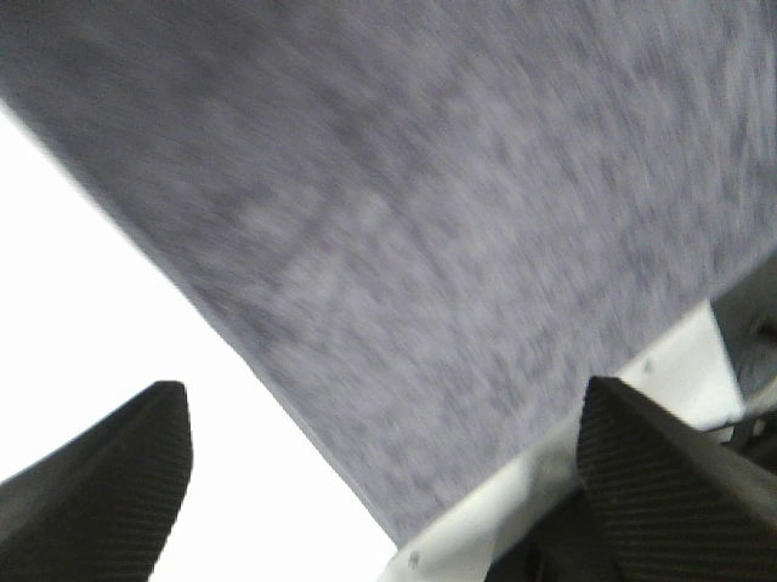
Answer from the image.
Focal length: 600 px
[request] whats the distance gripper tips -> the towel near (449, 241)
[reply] 6.7 in.
